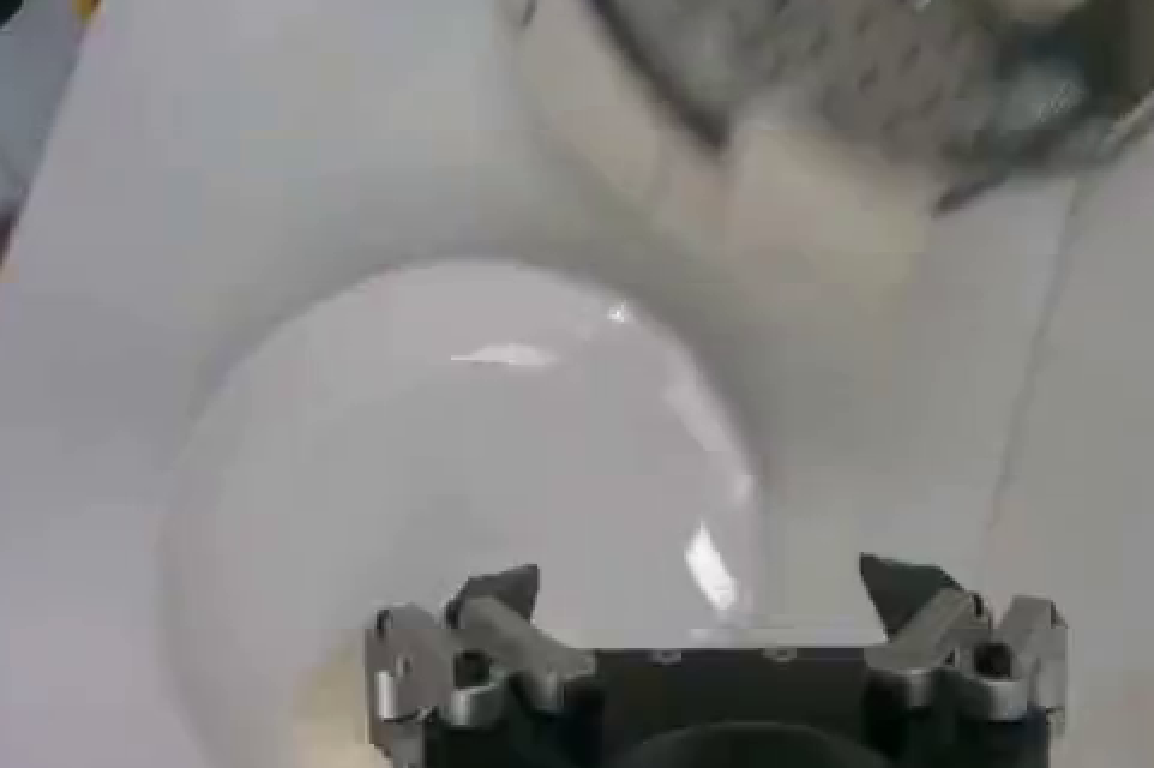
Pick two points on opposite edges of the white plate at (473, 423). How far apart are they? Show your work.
Real size ≈ 29.9 cm
Opposite edges: (171, 661), (696, 371)
Size in the image = sqrt((696 - 171)^2 + (661 - 371)^2) = 600 px
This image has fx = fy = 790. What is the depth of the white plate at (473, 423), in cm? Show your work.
Depth = focal length * real size / size in the image = 790 * 29.9 / 600 = 39.4 cm
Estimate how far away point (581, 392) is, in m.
0.44
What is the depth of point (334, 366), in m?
0.39
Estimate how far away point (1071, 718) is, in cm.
45.9
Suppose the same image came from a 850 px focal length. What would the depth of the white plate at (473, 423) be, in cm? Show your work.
Depth = focal length * real size / size in the image = 850 * 29.9 / 600 = 42.4 cm
